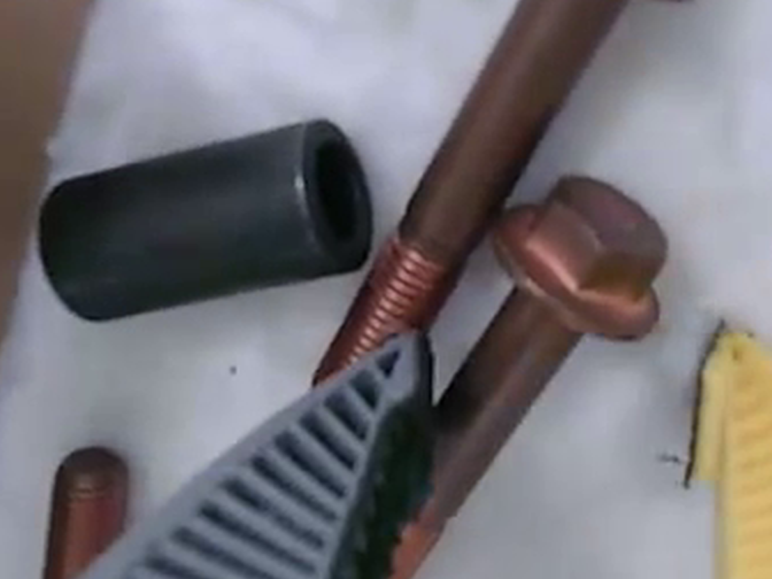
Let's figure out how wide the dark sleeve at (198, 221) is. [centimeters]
Around 1.9 centimeters, I'd say.
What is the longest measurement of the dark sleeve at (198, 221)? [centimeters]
close to 4.1 centimeters
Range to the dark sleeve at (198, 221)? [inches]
About 4.7 inches from the camera.
